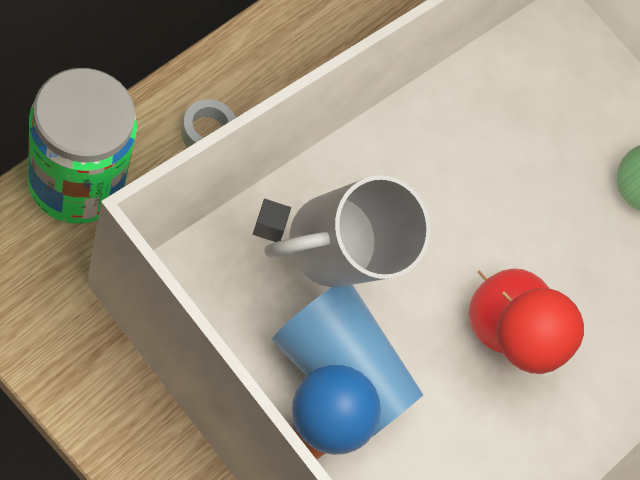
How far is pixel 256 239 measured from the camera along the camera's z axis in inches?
37.92

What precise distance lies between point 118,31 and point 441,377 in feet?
2.91

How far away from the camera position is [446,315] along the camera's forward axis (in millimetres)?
981

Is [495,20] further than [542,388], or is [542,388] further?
[495,20]

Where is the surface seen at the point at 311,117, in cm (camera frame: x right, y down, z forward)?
(-0.7, -10.1, 92.3)

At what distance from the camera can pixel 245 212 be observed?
0.97m

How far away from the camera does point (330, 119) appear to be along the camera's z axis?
973 mm

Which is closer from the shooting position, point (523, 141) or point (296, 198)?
point (296, 198)

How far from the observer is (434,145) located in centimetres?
104.3

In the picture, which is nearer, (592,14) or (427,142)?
(427,142)

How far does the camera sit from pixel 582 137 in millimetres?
1089

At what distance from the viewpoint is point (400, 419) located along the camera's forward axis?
0.94 meters

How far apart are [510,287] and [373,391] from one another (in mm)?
171

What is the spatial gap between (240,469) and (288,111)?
10.94 inches

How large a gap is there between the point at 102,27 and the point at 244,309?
77.2 centimetres

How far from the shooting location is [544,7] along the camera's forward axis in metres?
1.14

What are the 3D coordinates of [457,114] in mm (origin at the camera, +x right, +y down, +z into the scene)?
(131, -119, 1062)
